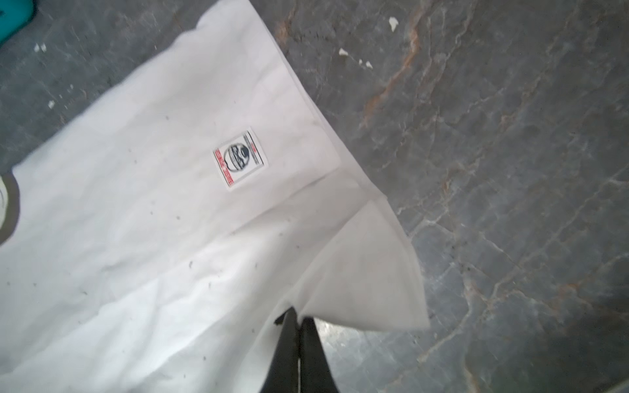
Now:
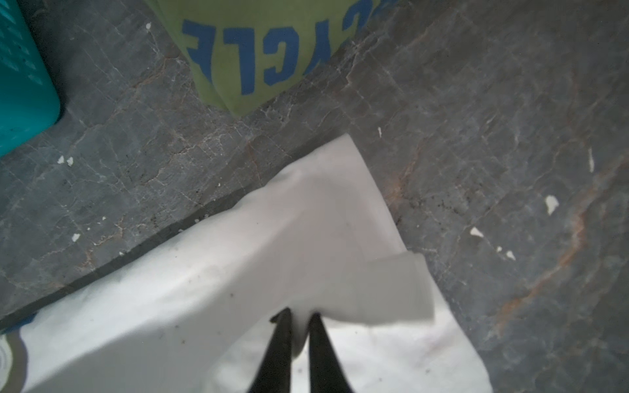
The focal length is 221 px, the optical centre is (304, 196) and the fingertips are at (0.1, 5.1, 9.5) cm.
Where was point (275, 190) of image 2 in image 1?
[192, 36]
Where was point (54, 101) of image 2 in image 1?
[28, 2]
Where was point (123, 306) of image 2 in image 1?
[87, 136]
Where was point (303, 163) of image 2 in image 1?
[211, 14]
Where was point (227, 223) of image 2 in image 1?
[160, 62]
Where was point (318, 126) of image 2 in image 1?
out of view
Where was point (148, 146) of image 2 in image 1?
[101, 28]
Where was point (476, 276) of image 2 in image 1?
[346, 84]
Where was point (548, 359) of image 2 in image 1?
[404, 136]
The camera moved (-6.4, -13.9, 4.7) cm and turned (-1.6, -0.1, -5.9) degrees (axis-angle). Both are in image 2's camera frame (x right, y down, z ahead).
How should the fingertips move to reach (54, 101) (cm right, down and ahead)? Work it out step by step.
In image 1: (28, 2)
Lens distortion: small
With the camera's turn undone = (28, 2) rotated by (1.6, 0.1, 5.9) degrees = (44, -37)
Shift in y = -37 − 101 = -138 px
Pixels from centre = -37 − 196 = -233 px
Depth = (focal length × move down − pixels from centre × move ahead) / shift = (221 × (-13.9) − (-233) × 4.7) / (-138) = (-3071.9 − (-1095.1)) / (-138) = -1976.8 / (-138) = 14.3 cm
Right of the camera ≈ -16.2 cm
Down from the camera ≈ -5.8 cm
From the fingertips = (right, down, depth) − fingertips = (-16.2, -5.8, 14.3) − (0.1, 5.1, 9.5) = (-16.3, -10.9, 4.8) cm
Between the fingers? no
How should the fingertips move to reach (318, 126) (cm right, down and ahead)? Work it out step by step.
In image 1: out of view, so can't triangulate
Depth by eye ≈ 14.6 cm
Right of the camera ≈ 0.9 cm
Down from the camera ≈ -4.4 cm
From the fingertips = (right, down, depth) − fingertips = (0.9, -4.4, 14.6) − (0.1, 5.1, 9.5) = (0.8, -9.5, 5.1) cm
Between the fingers? no
